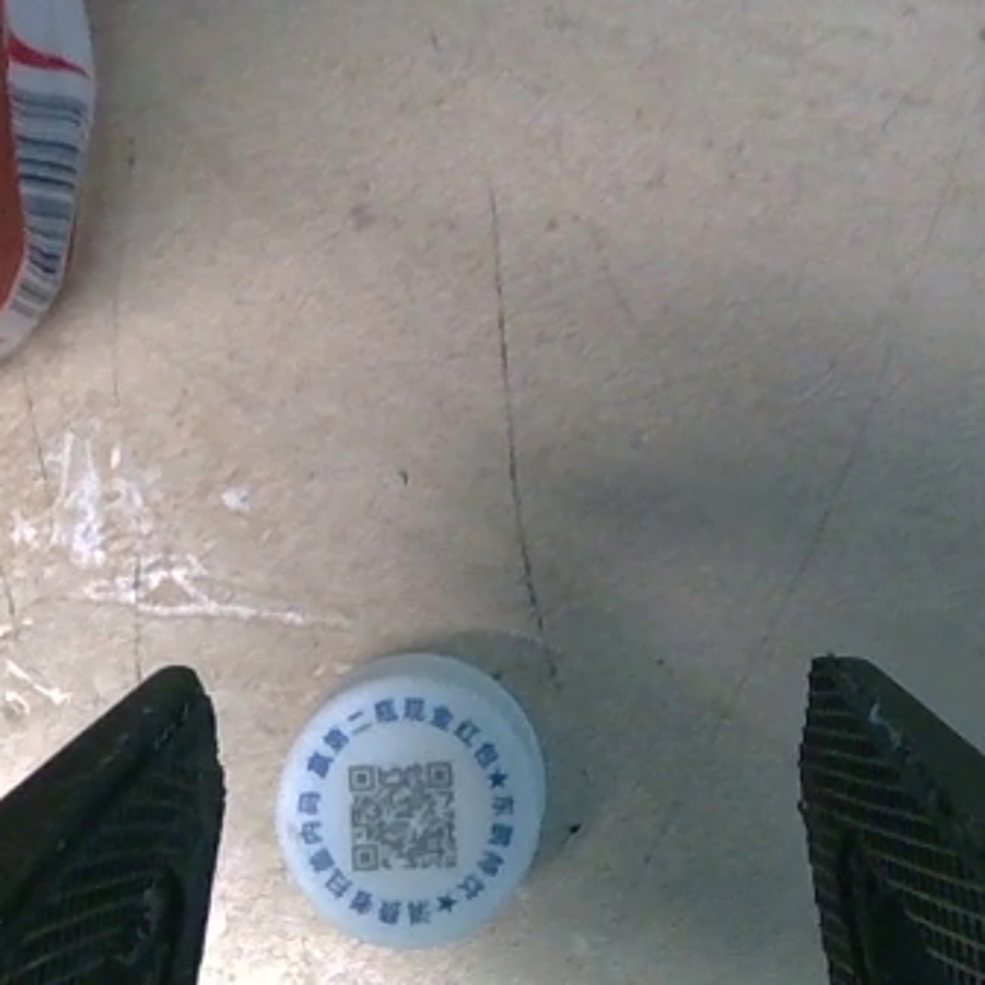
narrower than 0.06 m, the white cap @ (414, 787)? Write 1 for yes and 0 for no.
1
Depth to the white cap @ (414, 787), please.
Approximately 0.132 m
